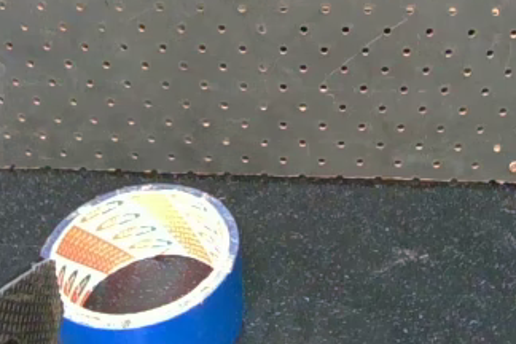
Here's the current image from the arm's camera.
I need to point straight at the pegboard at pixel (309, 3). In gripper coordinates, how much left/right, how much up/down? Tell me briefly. It's 0.7 centimetres right and 2.1 centimetres down.
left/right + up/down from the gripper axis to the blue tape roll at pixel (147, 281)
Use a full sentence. To point right at the blue tape roll at pixel (147, 281), I need to shift 8.1 centimetres left and 14.7 centimetres down.
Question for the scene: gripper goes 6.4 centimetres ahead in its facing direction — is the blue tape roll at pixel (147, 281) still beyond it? Yes
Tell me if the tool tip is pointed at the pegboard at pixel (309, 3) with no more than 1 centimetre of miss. No
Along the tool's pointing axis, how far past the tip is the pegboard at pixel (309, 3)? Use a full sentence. Only counting the approach direction, the pegboard at pixel (309, 3) is forward of the fingertip plane by 23.0 centimetres.
